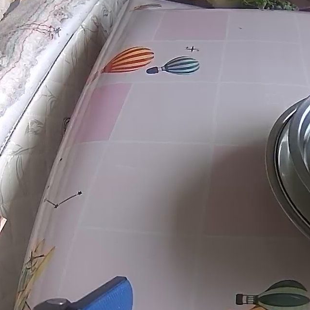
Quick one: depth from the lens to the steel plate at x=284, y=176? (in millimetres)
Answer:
236
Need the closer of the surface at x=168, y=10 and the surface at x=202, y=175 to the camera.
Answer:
surface at x=202, y=175
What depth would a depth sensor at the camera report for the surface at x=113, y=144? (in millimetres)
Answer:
352
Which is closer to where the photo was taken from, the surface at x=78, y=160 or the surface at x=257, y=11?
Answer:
surface at x=78, y=160
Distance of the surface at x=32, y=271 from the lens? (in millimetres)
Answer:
277
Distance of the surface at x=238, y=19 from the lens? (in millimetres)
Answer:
503
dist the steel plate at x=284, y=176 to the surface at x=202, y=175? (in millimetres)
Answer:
86
